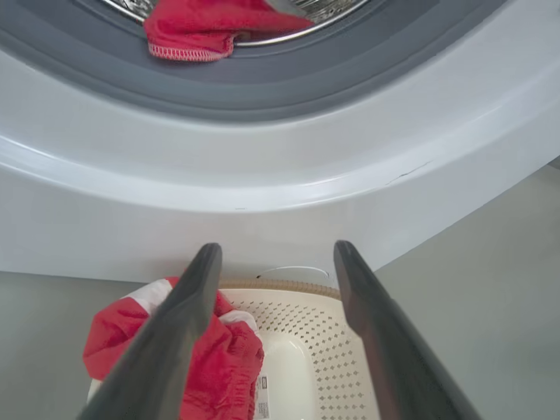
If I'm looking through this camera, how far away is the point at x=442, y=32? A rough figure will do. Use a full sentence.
The point at x=442, y=32 lies at roughly 140 mm from the camera.
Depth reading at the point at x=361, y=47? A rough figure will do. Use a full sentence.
The z-distance from the camera to the point at x=361, y=47 is 163 mm.
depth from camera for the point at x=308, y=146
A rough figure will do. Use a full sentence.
From where the picture was taken, the point at x=308, y=146 is about 203 mm away.
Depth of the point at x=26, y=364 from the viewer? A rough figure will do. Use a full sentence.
The point at x=26, y=364 appears at a camera distance of 303 mm.
